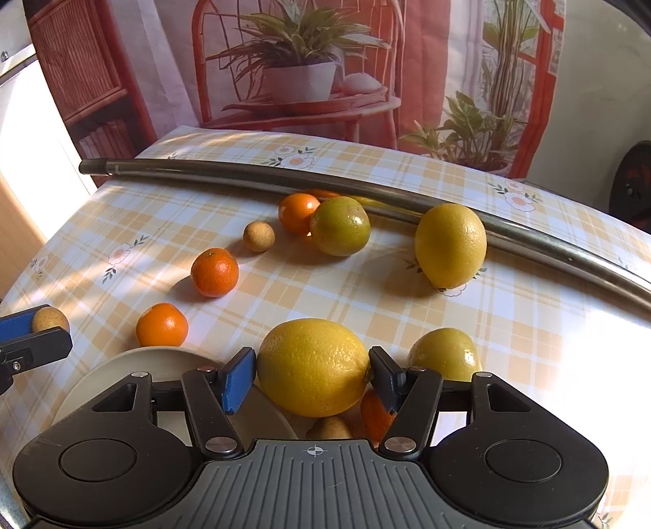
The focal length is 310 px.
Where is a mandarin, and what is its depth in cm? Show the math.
Pixel: (298, 212)
Endpoints: (289, 231), (304, 193)
Size in pixels = sqrt((304 - 289)^2 + (231 - 193)^2) = 41 px
Real size ≈ 3.5 cm
Distance from the camera = focal length * real size / size in pixels = 310 * 3.5 / 41 = 26.5 cm
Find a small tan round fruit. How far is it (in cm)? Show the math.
Pixel: (259, 236)
Endpoints: (245, 246), (271, 226)
Size in pixels = sqrt((271 - 245)^2 + (246 - 226)^2) = 33 px
Real size ≈ 2.7 cm
Distance from the camera = focal length * real size / size in pixels = 310 * 2.7 / 33 = 25.4 cm
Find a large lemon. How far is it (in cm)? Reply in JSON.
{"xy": [313, 366], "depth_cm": 11.6}
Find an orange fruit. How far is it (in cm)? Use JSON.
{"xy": [376, 414], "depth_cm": 14.0}
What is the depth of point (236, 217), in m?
0.291
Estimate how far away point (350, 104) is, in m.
0.548
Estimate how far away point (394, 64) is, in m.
0.490
